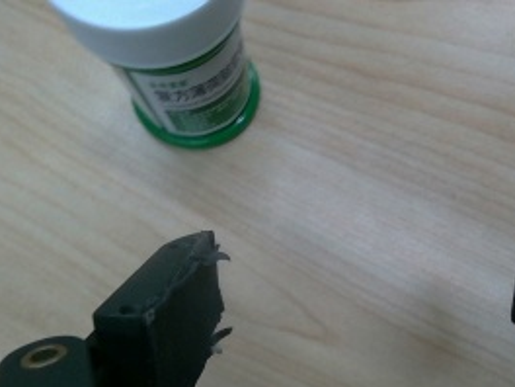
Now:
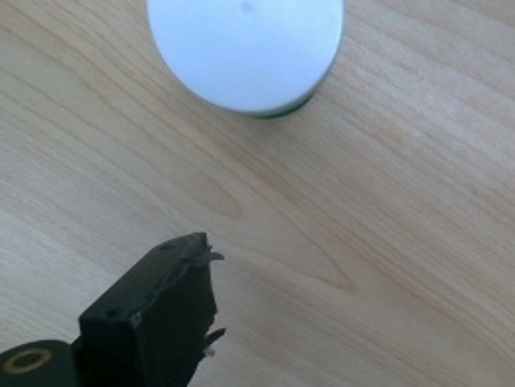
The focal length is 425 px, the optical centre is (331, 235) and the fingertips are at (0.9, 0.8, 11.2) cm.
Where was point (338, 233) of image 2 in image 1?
[301, 267]
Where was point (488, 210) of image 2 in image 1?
[475, 215]
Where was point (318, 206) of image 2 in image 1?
[272, 237]
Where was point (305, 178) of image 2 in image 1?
[252, 208]
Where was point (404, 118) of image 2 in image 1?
[350, 131]
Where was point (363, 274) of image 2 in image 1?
[341, 315]
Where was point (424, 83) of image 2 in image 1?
[360, 95]
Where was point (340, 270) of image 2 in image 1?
[310, 314]
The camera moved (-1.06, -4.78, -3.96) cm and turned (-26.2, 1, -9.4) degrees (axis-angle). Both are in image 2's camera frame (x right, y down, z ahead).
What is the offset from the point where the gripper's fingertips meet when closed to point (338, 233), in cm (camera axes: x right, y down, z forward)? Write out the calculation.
Same point in image 1: (301, 267)
Lens distortion: small
Corrected for the turn = (301, 267) rotated by (26.2, -1, 9.4) degrees = (303, 58)
Shift in y = 58 - 233 = -175 px
Pixels from centre = 58 - 235 = -177 px
Depth = (focal length * move down - pixels from centre * move ahead) / shift = (425 * (-4.78) - (-177) * (-3.96)) / (-175) = (-2031.5 - 700.92) / (-175) = -2732.42 / (-175) = 15.6 cm
Right of the camera = (x - centre x) * depth / focal length = (338 - 331) * 15.6 / 425 = 0.3 cm
Down from the camera = (y - centre y) * depth / focal length = (233 - 235) * 15.6 / 425 = -0.1 cm
Offset = (right, down, depth) - fingertips = (0.3, -0.1, 15.6) - (0.9, 0.8, 11.2) = (-0.6, -0.9, 4.4) cm
If I closed now, would that point be between the fingertips? no
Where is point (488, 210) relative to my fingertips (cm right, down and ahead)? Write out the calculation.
Same point in image 1: (475, 215)
Lens distortion: small
Corrected for the turn = (475, 215) rotated by (26.2, -1, 9.4) degrees = (503, 31)
Shift in y = 31 - 210 = -179 px
Pixels from centre = 31 - 235 = -204 px
Depth = (focal length * move down - pixels from centre * move ahead) / shift = (425 * (-4.78) - (-204) * (-3.96)) / (-179) = (-2031.5 - 807.84) / (-179) = -2839.34 / (-179) = 15.9 cm
Right of the camera = (x - centre x) * depth / focal length = (488 - 331) * 15.9 / 425 = 5.9 cm
Down from the camera = (y - centre y) * depth / focal length = (210 - 235) * 15.9 / 425 = -0.9 cm
Offset = (right, down, depth) - fingertips = (5.9, -0.9, 15.9) - (0.9, 0.8, 11.2) = (5.0, -1.7, 4.7) cm
If I closed now, would that point be between the fingertips? no
